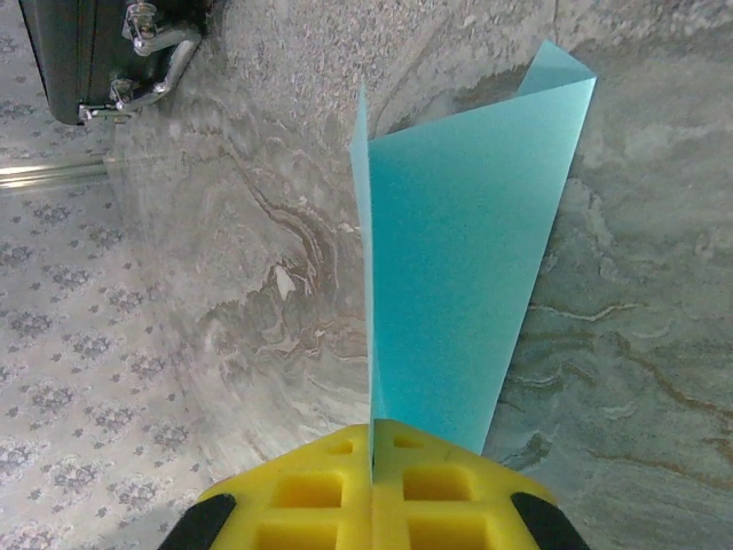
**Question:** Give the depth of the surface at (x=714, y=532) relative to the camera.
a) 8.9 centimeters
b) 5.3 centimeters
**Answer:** a)

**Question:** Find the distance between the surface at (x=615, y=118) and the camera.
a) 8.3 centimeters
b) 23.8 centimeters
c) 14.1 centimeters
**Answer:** a)

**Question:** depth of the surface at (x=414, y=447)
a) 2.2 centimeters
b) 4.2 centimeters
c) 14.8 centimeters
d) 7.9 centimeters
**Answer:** d)

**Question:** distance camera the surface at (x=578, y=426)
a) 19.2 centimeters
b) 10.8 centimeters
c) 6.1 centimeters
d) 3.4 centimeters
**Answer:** b)

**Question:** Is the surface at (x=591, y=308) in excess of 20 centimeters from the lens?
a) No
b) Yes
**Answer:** a)

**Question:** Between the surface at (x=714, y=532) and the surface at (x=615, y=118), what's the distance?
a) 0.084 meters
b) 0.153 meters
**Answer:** a)

